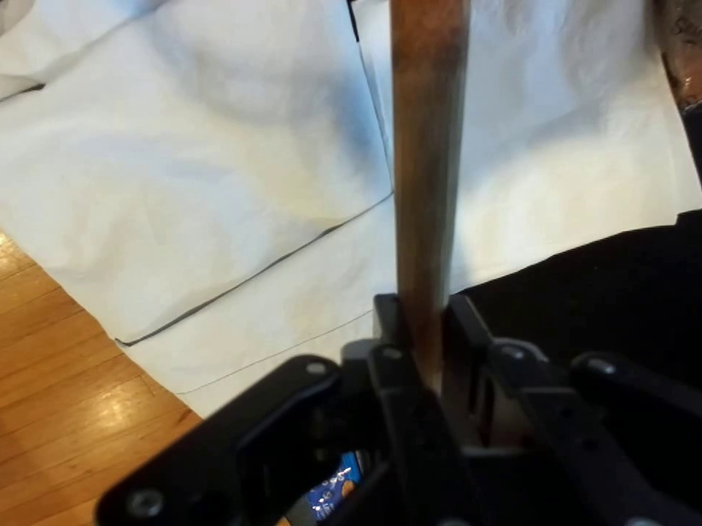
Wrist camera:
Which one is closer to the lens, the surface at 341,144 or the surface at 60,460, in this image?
Pretty sure it's the surface at 341,144.

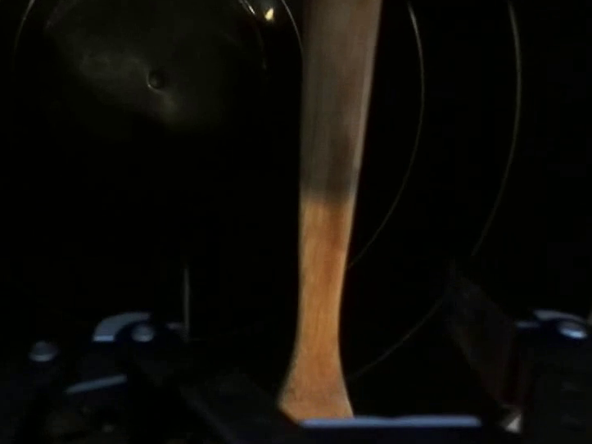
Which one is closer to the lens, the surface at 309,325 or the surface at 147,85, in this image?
Pretty sure it's the surface at 309,325.

